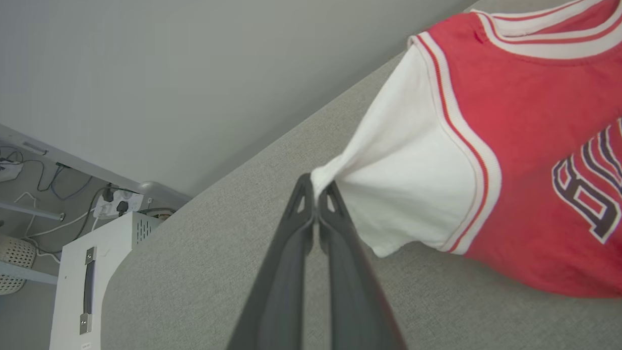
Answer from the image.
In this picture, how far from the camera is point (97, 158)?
44.3 cm

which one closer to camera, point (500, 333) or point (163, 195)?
Point (500, 333)

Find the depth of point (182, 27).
34.3 cm

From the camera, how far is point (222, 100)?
47.2 cm

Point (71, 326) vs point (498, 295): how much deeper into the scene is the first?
33.7 cm

